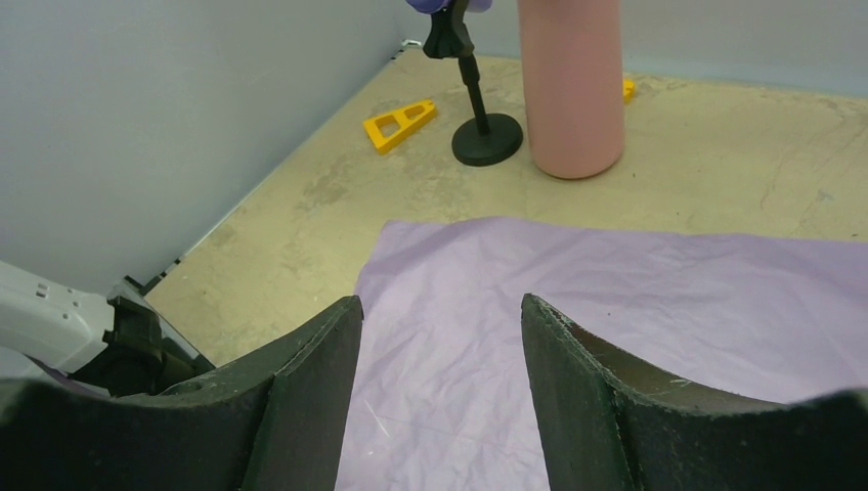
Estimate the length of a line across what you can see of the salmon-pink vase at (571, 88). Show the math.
True size ≈ 11.1 cm
Edge pixels: (525, 90), (623, 86)
Size in the image = √((623 - 525)² + (90 - 86)²) = 98 px
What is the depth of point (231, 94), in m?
0.761
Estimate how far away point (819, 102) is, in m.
0.559
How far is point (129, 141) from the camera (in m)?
0.665
